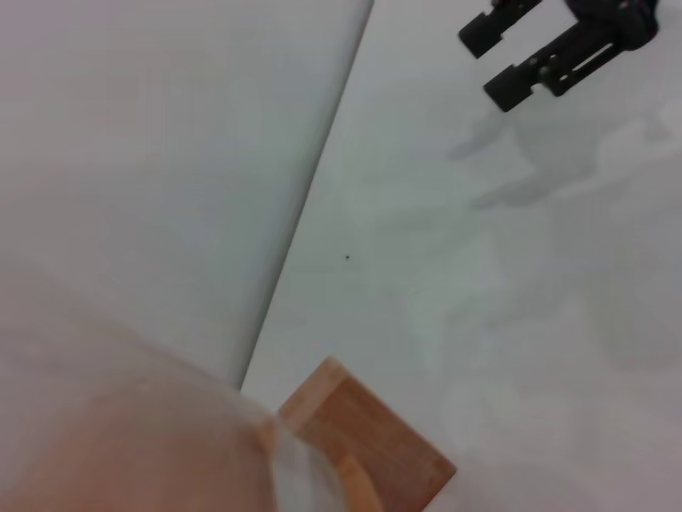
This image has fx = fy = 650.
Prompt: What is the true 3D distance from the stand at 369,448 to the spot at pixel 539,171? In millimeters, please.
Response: 214 millimetres.

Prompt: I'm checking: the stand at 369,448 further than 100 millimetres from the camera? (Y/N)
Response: Y.

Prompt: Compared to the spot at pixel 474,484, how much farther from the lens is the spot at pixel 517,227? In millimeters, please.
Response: 64 millimetres.

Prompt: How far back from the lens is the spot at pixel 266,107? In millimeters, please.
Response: 481 millimetres.

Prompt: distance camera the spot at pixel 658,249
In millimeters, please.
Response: 337 millimetres.

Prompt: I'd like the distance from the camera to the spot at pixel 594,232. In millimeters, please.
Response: 358 millimetres.

